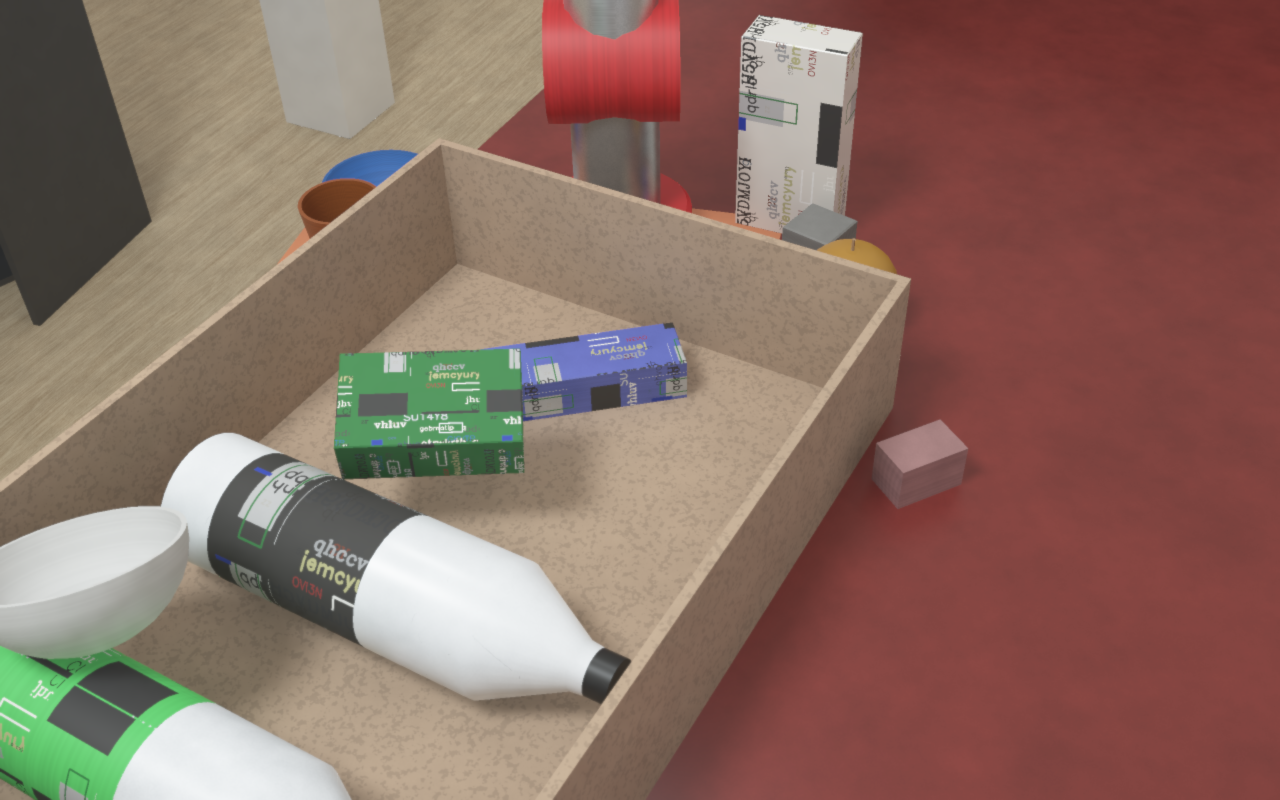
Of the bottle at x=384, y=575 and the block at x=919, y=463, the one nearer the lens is the bottle.
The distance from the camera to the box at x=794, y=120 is 1099 millimeters.
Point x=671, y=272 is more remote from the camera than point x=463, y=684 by 258 millimeters.
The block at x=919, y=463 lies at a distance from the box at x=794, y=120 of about 336 millimeters.
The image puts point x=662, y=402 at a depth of 1010 millimeters.
